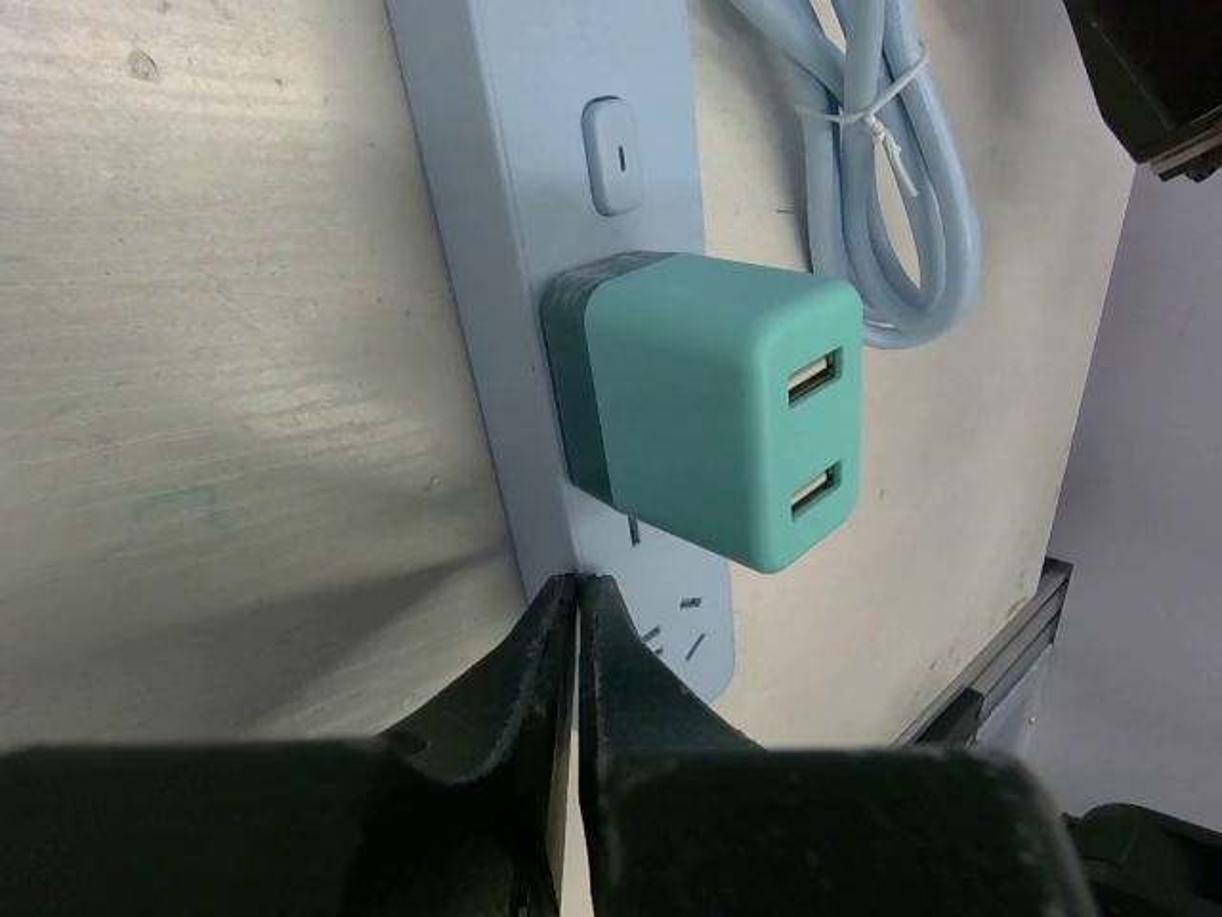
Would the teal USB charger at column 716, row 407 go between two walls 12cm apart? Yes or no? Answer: Yes.
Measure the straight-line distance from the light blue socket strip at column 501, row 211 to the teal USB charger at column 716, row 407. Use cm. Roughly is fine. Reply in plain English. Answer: The segment joining the light blue socket strip at column 501, row 211 and the teal USB charger at column 716, row 407 has a length of 5cm.
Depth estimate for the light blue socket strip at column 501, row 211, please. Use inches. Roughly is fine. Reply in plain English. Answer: The distance between the lens and the light blue socket strip at column 501, row 211 is 5in.
